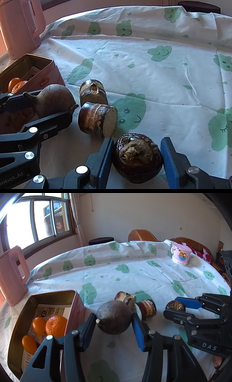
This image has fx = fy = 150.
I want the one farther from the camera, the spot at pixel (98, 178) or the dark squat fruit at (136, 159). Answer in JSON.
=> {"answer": "dark squat fruit at (136, 159)"}
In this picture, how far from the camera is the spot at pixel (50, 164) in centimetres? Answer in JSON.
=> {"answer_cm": 13.8}
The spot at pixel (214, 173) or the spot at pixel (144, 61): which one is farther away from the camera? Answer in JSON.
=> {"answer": "spot at pixel (144, 61)"}
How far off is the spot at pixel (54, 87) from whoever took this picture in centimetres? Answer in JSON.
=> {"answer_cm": 15.1}
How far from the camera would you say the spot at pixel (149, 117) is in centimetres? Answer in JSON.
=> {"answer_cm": 15.9}
